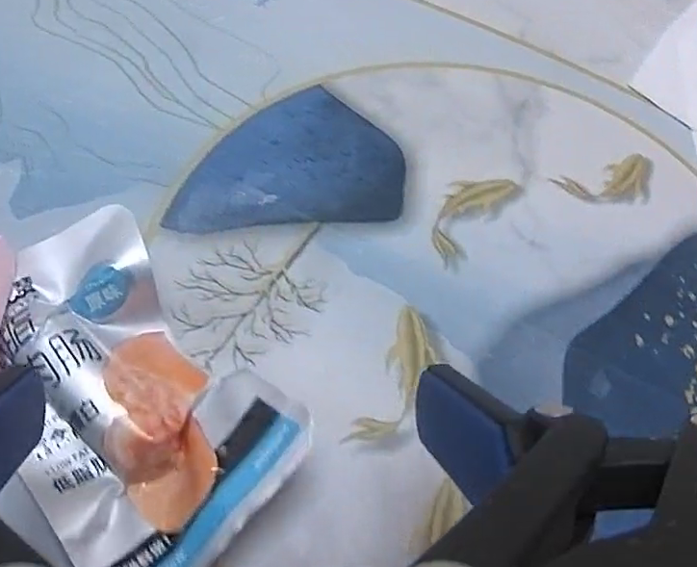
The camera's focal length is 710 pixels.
How much distance separates the camera from the surface at (x=529, y=149)? approximately 27.9 cm
Which sits in front relative to the camera, the surface at (x=24, y=317) or the surface at (x=297, y=308)? the surface at (x=24, y=317)
distance from camera to the surface at (x=574, y=100)? approximately 30.1 cm
Tell me the distance from the camera to the surface at (x=397, y=174). approximately 26.2 cm
